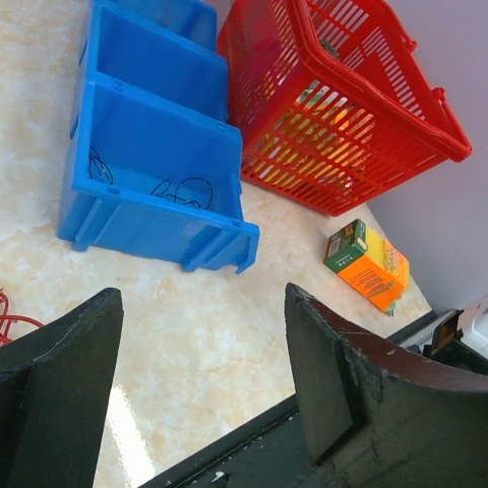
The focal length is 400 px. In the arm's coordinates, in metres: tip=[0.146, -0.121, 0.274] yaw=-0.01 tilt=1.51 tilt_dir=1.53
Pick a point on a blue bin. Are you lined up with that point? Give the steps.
Blue bin: pixel (172, 182)
Where the gripper would land if lowered vertically: (46, 425)
Gap right in the image ~ 0.096 m
Gap up in the image ~ 0.327 m
Image right, in the arm's axes = (cos(yaw), sin(yaw)) = (cos(-0.01), sin(-0.01)) = (1.000, -0.010)
Image up, in the arm's axes = (-sin(yaw), cos(yaw)) = (0.010, 1.000)
Move = gap right * image right + gap up * image up = 0.096 * (1.000, -0.010) + 0.327 * (0.010, 1.000) = (0.099, 0.326) m
New position = tip + move = (0.146, -0.121) + (0.099, 0.326) = (0.245, 0.205) m
Length of the move = sqrt(0.099**2 + 0.326**2) = 0.341 m
Lined up (within 0.02 m)? 0.341 >= 0.02, so no
